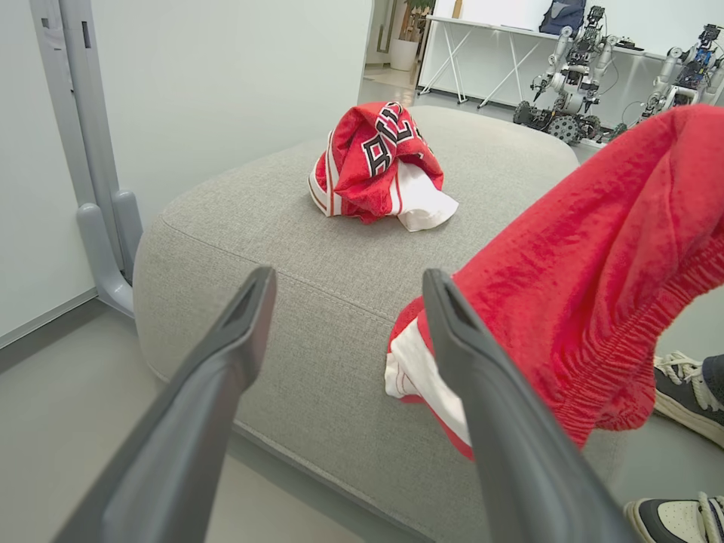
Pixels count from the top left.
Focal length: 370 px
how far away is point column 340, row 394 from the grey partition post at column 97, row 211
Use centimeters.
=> ~51.0 cm.
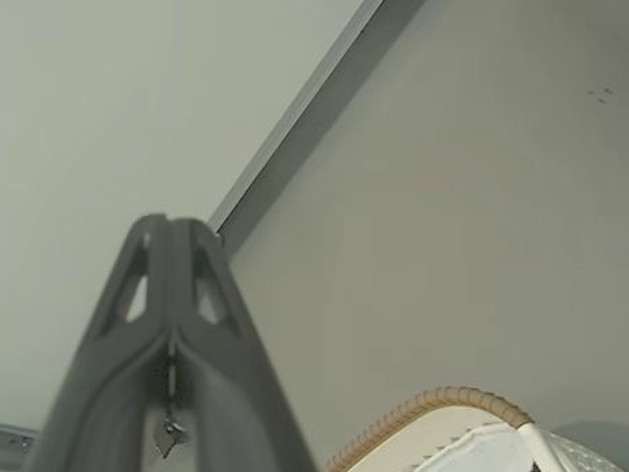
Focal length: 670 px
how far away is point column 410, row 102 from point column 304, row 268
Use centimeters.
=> ~21.5 cm.
